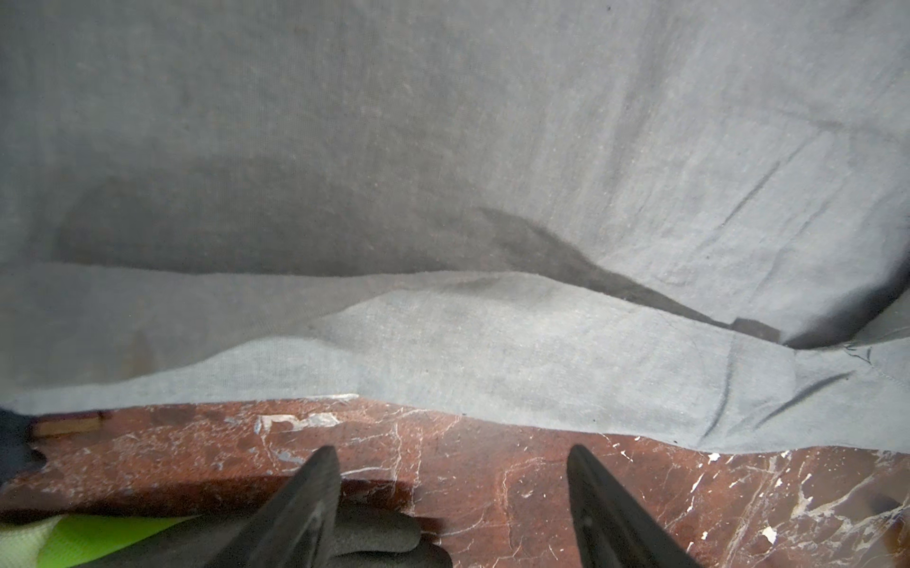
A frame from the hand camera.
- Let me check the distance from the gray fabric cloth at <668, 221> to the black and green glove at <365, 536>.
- 201 mm.
